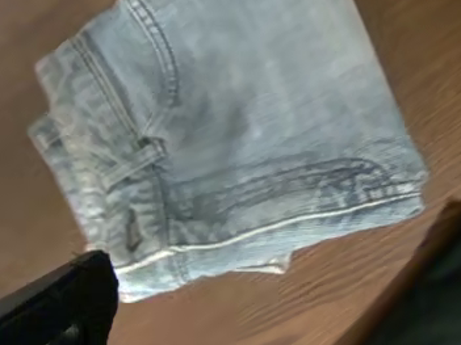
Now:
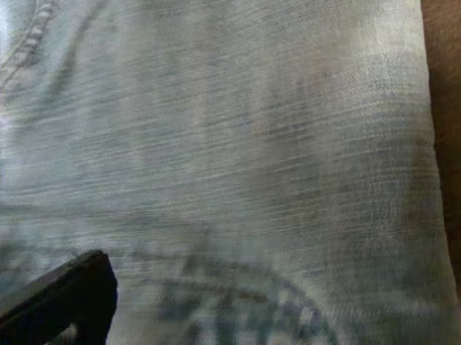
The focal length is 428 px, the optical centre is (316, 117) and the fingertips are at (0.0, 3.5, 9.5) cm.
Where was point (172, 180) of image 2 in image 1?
[281, 138]
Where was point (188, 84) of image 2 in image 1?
[278, 94]
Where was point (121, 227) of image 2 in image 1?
[260, 168]
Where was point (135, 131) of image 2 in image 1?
[256, 122]
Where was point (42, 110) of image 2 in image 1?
[195, 125]
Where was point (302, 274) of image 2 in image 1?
[359, 152]
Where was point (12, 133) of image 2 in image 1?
[178, 141]
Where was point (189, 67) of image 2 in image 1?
[276, 86]
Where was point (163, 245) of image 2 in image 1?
[290, 165]
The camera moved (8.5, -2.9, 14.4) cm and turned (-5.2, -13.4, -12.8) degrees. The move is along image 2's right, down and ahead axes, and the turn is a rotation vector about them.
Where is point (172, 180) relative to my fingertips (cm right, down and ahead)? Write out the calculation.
Same point in image 1: (281, 138)
Lens distortion: small
Corrected for the turn = (281, 138) rotated by (5.2, 13.4, 12.8) degrees = (381, 102)
Parallax in x = 381 - 172 = 209 px
Pixels from centre = 381 - 316 = 65 px
Depth = (focal length × move right - pixels from centre × move ahead) / parallax = (428 × 8.5 - 65 × 14.4) / 209 = (3638 - 936) / 209 = 2702 / 209 = 12.9 cm
Right of the camera = (x - centre x) × depth / focal length = (172 - 316) × 12.9 / 428 = -4.3 cm
Down from the camera = (y - centre y) × depth / focal length = (180 - 117) × 12.9 / 428 = 1.9 cm
From the fingertips = (right, down, depth) - fingertips = (-4.3, 1.9, 12.9) - (0.0, 3.5, 9.5) = (-4.3, -1.6, 3.4) cm
Would the fingertips close on that exact spot? no
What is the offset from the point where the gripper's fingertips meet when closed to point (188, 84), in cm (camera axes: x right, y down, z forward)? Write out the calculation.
Same point in image 1: (278, 94)
Lens distortion: small
Corrected for the turn = (278, 94) rotated by (5.2, 13.4, 12.8) degrees = (389, 58)
Parallax in x = 389 - 188 = 201 px
Pixels from centre = 389 - 316 = 73 px
Depth = (focal length × move right - pixels from centre × move ahead) / parallax = (428 × 8.5 - 73 × 14.4) / 201 = (3638 - 1051.2) / 201 = 2586.8 / 201 = 12.9 cm
Right of the camera = (x - centre x) × depth / focal length = (188 - 316) × 12.9 / 428 = -3.9 cm
Down from the camera = (y - centre y) × depth / focal length = (84 - 117) × 12.9 / 428 = -1.0 cm
From the fingertips = (right, down, depth) - fingertips = (-3.9, -1.0, 12.9) - (0.0, 3.5, 9.5) = (-3.9, -4.5, 3.4) cm
Would the fingertips close on that exact spot? no
